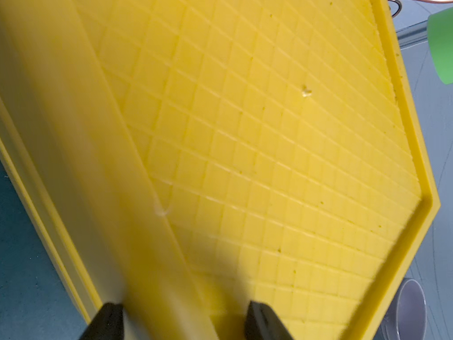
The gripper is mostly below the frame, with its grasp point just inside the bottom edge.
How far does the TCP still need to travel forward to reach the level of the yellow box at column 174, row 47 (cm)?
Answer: The yellow box at column 174, row 47: 2.5 cm.
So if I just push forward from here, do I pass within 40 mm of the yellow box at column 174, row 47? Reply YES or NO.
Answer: NO
